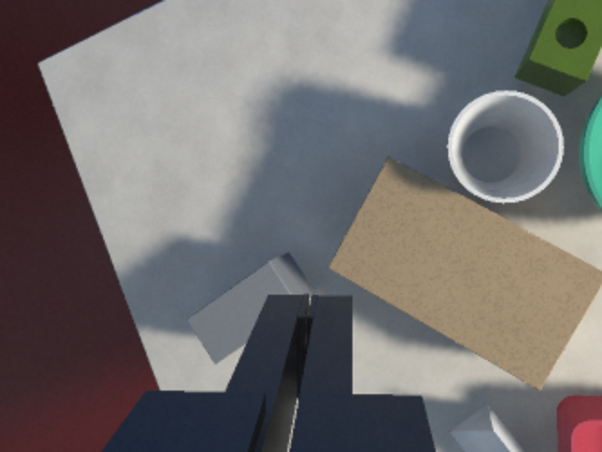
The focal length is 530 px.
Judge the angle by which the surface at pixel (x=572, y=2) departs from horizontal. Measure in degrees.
0
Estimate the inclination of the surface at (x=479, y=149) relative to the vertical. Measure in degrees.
90
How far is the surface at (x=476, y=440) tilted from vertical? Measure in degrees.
39
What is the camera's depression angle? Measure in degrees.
75
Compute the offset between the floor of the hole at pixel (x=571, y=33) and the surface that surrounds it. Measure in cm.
1.2
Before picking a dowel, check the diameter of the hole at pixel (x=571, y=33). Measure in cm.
2.2
